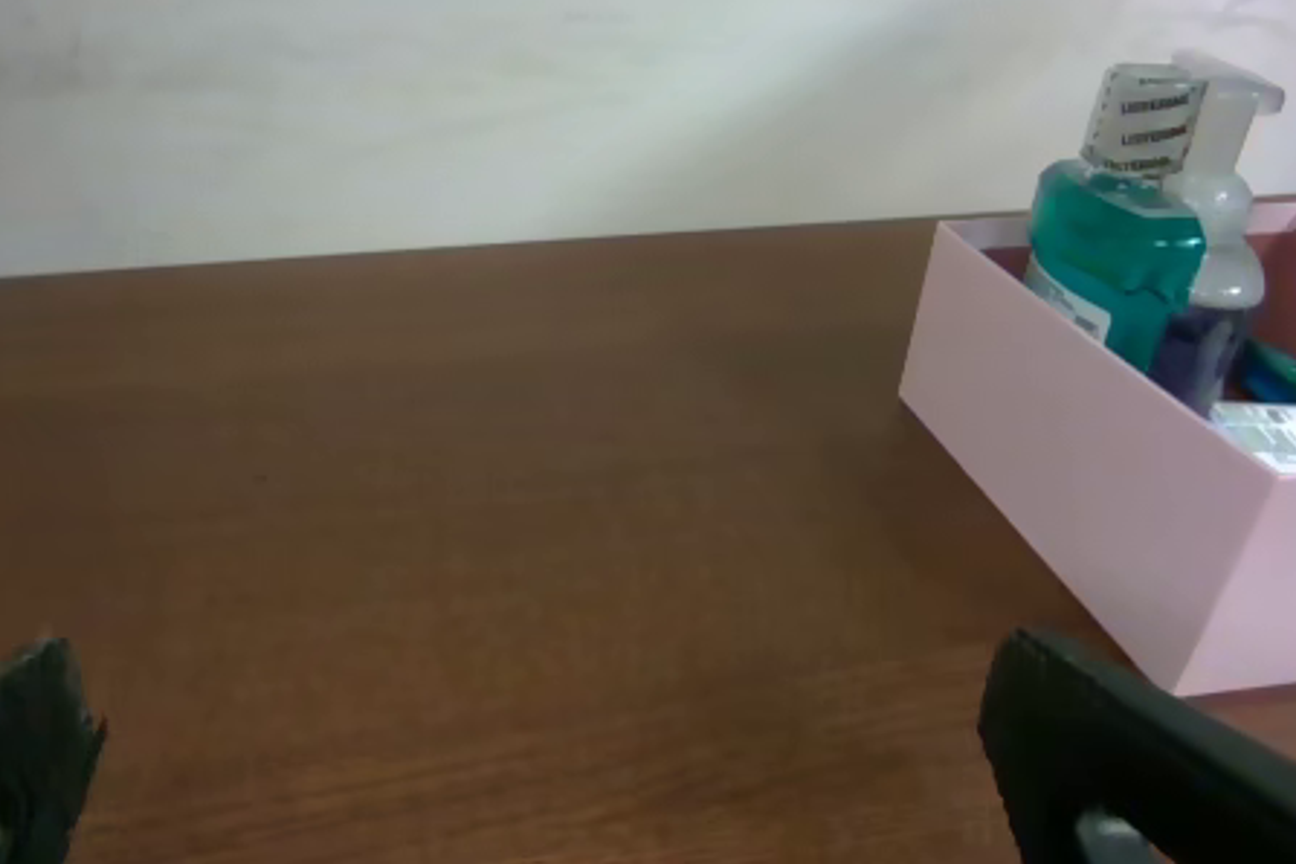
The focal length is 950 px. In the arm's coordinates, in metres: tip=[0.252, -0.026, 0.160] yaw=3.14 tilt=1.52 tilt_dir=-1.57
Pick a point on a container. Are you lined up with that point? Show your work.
Container: at (1097, 508)
Where the gripper would land, going straight down: below the image
Error right in the image ≈ 0.198 m
Error up in the image ≈ 0.198 m
Image right, in the arm's axes = (cos(yaw), sin(yaw)) = (cos(3.14), sin(3.14)) = (-1.000, 0.002)
Image up, in the arm's axes = (-sin(yaw), cos(yaw)) = (-0.002, -1.000)
Move = error right * image right + error up * image up = 0.198 * (-1.000, 0.002) + 0.198 * (-0.002, -1.000) = (-0.198, -0.198) m
Target = tip + move = (0.252, -0.026) + (-0.198, -0.198) = (0.054, -0.224) m
Length of the move = sqrt((-0.198)^2 + (-0.198)^2) = 0.280 m
Lined up (within 0.02 m)? 0.280 >= 0.02, so no
